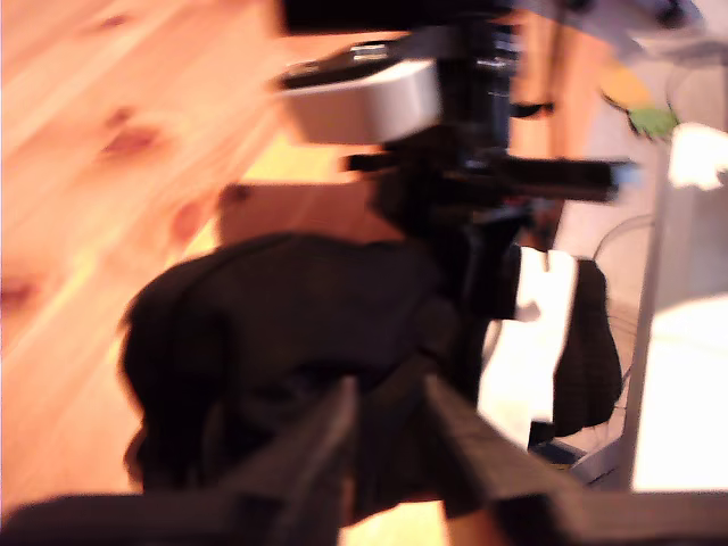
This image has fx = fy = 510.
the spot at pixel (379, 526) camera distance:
27.6cm
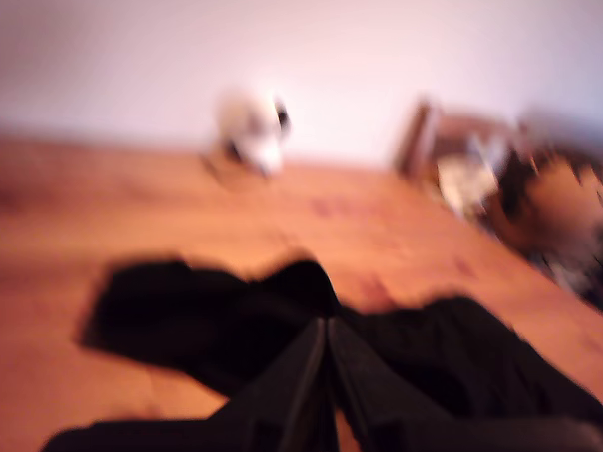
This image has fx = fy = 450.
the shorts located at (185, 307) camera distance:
38.5cm
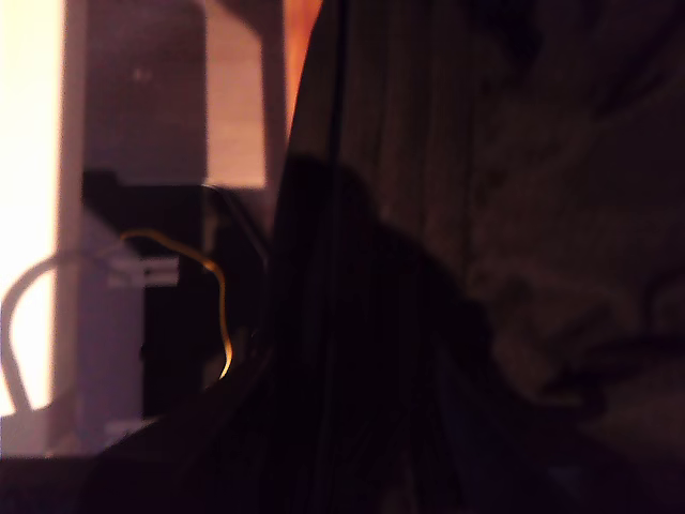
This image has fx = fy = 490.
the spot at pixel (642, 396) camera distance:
19.4cm
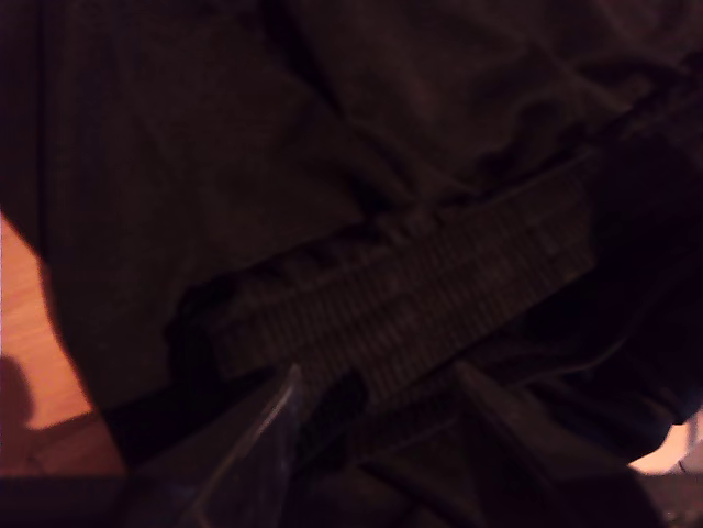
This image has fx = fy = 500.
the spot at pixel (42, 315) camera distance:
18.4cm
